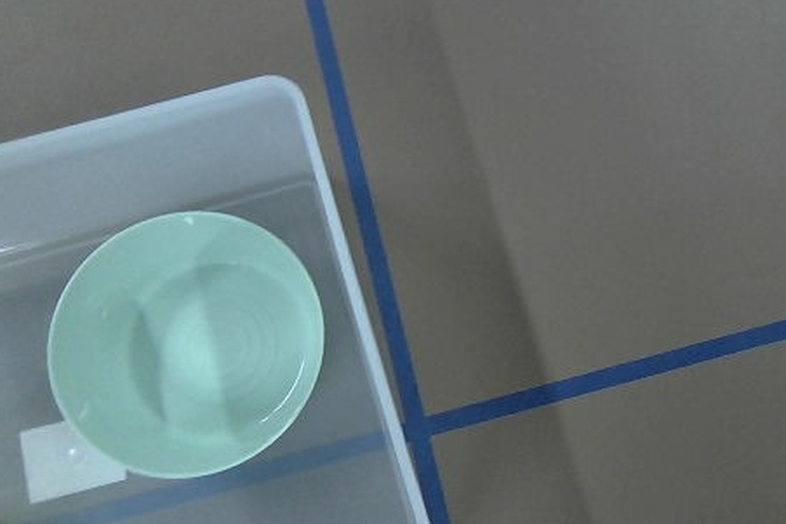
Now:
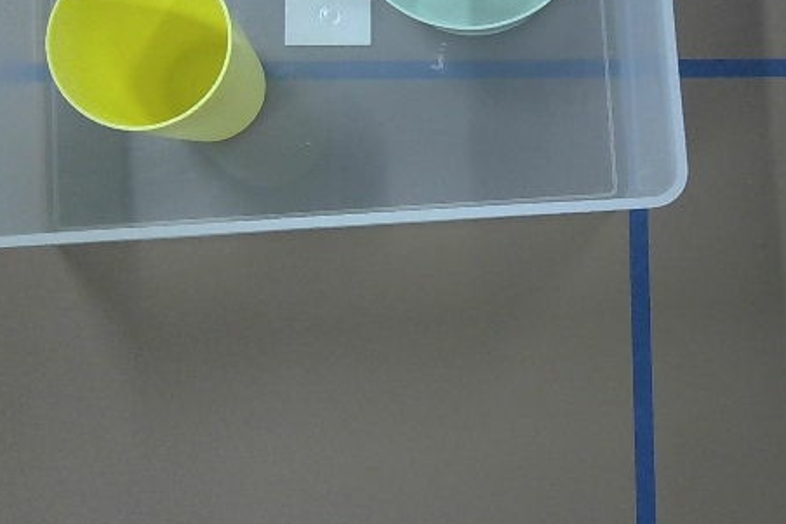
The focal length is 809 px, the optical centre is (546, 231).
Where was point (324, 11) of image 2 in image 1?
[69, 452]
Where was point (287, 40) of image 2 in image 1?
[32, 498]
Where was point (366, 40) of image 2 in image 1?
[120, 476]
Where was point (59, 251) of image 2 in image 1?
out of view
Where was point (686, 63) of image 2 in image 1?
[471, 411]
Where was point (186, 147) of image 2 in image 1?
out of view
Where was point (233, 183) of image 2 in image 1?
out of view
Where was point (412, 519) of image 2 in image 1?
out of view
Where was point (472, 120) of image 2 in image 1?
out of view
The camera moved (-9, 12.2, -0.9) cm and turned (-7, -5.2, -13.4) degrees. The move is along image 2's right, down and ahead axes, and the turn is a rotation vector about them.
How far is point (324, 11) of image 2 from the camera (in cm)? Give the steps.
In image 1: (69, 452)
Lens distortion: small
Without the rotation = (69, 452) rotated by (7, 5.2, 13.4) degrees = (146, 242)
Disparity in y = 242 − 11 = 231 px
Pixels from centre = 242 − 231 = 11 px
Depth = (focal length × move down − pixels from centre × move ahead) ÷ disparity = (809 × 12.2 − 11 × (-0.9)) ÷ 231 = (9869.8 − (-9.9)) ÷ 231 = 9879.7 ÷ 231 = 42.8 cm
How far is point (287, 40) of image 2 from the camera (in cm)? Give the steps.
In image 1: (32, 498)
Lens distortion: small
Without the rotation = (32, 498) rotated by (7, 5.2, 13.4) degrees = (107, 275)
Disparity in y = 275 − 40 = 235 px
Pixels from centre = 275 − 231 = 44 px
Depth = (focal length × move down − pixels from centre × move ahead) ÷ disparity = (809 × 12.2 − 44 × (-0.9)) ÷ 235 = (9869.8 − (-39.6)) ÷ 235 = 9909.4 ÷ 235 = 42.2 cm
